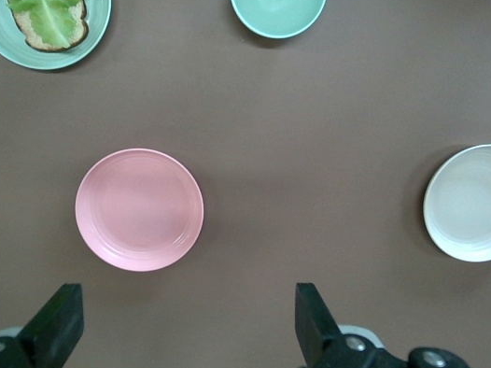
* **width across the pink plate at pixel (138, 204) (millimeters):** 198
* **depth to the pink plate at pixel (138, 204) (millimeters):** 585
